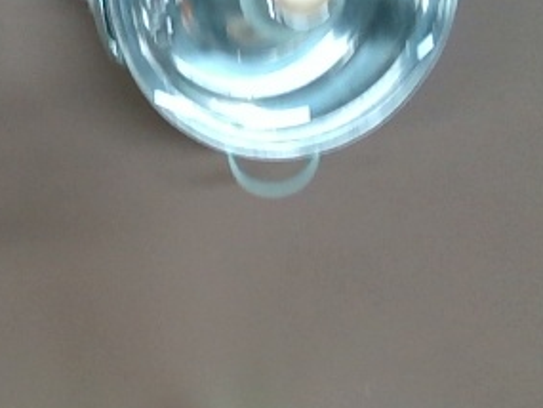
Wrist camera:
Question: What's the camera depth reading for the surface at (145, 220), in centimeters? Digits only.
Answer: 66.8

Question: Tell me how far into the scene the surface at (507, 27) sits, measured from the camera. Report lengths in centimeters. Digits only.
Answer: 68.0

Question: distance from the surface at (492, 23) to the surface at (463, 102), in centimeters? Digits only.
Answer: 7.1

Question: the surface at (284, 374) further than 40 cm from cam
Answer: Yes.

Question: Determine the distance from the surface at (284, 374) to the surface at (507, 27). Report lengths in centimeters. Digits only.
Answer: 38.2

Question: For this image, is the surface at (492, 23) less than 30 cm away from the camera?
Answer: No.

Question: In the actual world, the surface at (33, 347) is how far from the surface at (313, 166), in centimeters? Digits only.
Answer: 31.5

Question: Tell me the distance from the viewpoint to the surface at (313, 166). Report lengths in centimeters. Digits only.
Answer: 67.7

